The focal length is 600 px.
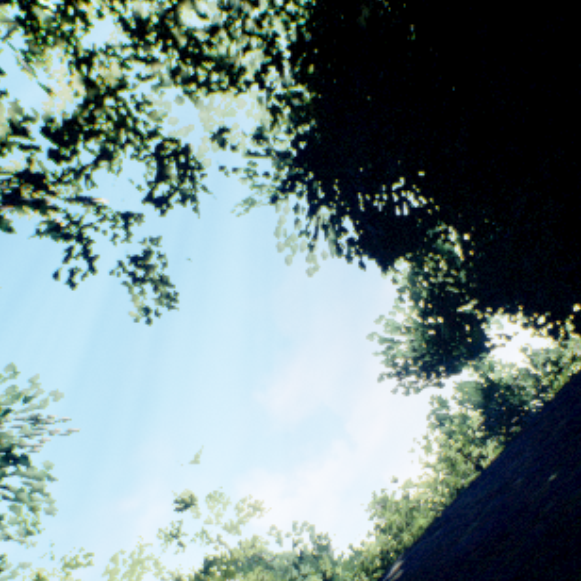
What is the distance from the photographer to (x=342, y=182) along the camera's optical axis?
15.5m

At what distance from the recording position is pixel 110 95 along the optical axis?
35.1 feet

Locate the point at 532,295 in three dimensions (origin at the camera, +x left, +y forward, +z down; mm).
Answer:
(-6013, 14567, 122)

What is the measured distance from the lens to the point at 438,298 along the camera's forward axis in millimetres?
18518

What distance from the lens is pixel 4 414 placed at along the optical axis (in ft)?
79.4

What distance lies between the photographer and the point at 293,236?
15.8 m

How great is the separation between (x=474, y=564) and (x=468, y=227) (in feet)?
41.6

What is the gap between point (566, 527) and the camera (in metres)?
3.73

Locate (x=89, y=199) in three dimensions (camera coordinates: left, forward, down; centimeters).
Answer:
(213, 714, -92)

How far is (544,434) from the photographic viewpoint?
772 cm

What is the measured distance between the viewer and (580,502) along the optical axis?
13.1 feet

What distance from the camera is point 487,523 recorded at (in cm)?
546

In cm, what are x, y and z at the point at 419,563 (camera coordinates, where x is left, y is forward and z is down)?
(-142, 606, 295)

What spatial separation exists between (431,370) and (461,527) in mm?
12587

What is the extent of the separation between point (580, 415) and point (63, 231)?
23.9 ft
